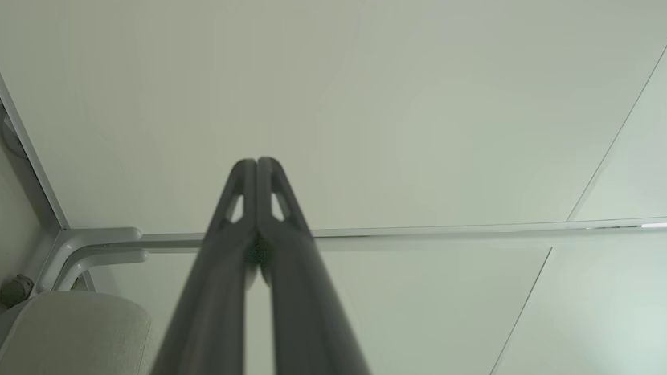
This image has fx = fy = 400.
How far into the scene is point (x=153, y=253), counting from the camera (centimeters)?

89.4 cm, roughly.

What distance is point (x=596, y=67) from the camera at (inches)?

Its depth is about 29.6 in.

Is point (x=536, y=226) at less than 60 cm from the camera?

no

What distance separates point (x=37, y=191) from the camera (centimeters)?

Roughly 79.5 cm from the viewpoint.

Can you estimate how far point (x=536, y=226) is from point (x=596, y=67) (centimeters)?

38.7 cm or so.

